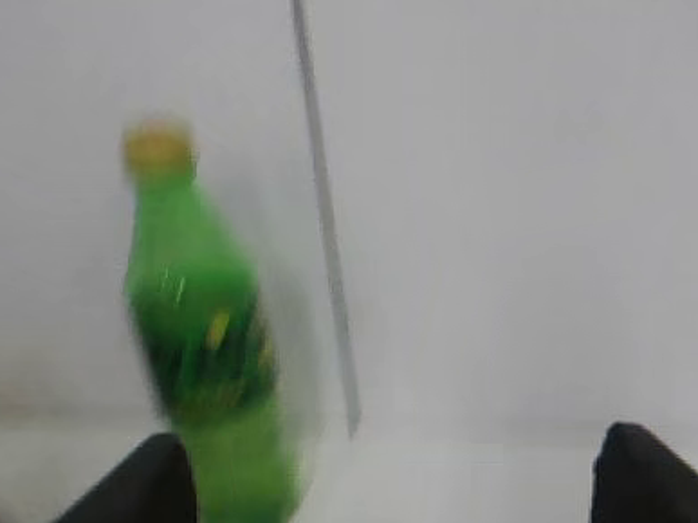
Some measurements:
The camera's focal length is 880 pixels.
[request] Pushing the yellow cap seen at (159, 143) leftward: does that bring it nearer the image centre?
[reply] no
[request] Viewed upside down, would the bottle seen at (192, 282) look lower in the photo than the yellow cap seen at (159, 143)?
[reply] no
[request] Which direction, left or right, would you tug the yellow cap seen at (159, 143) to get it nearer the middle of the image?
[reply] right
